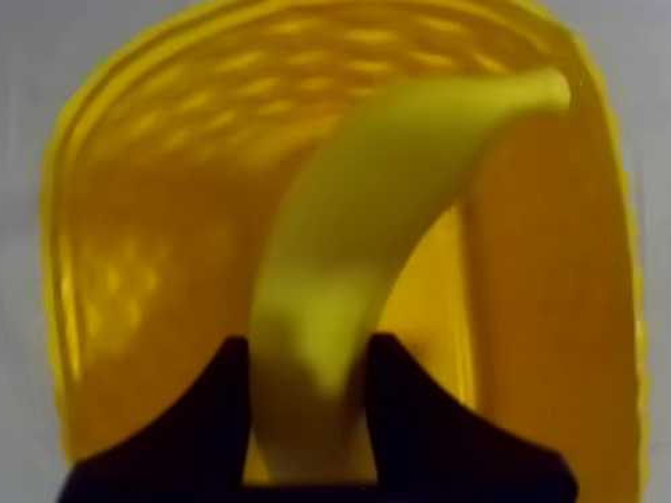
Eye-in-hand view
the yellow basket at 146,256 depth estimate - 22.8 centimetres
true distance the yellow basket at 146,256 to pixel 559,59 - 19.0 centimetres
est. distance pixel 568,220 to pixel 579,74 - 5.2 centimetres
pixel 481,27 depth estimate - 16.3 centimetres
